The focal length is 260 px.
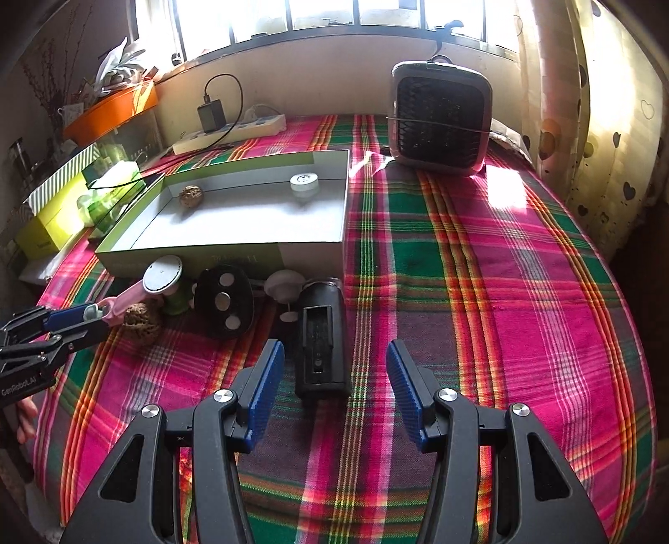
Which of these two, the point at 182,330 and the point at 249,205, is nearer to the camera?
the point at 182,330

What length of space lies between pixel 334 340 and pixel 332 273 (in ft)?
0.17

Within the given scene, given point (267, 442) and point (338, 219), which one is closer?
point (267, 442)

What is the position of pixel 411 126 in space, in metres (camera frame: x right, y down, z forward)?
(0.084, -0.165, 0.230)

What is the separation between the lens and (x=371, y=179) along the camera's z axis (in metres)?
0.26

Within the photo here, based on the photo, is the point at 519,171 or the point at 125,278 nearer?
the point at 125,278

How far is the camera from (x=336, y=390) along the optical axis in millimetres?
108

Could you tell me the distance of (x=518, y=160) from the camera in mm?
312

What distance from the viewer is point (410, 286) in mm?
164

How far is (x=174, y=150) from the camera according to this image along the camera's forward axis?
17.18 inches

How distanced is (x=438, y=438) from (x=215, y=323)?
0.13m

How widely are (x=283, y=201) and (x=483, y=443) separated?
24.2 centimetres

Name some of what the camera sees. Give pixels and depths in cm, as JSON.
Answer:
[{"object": "small heater", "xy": [439, 114], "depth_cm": 20.8}, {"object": "box", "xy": [234, 255], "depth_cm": 15.7}]

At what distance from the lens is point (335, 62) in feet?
1.28

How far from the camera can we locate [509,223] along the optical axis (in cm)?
20.3

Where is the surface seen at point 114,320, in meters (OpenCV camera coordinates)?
(-0.170, 0.031, 0.145)

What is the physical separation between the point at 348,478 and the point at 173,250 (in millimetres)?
177

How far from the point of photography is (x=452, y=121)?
0.21m
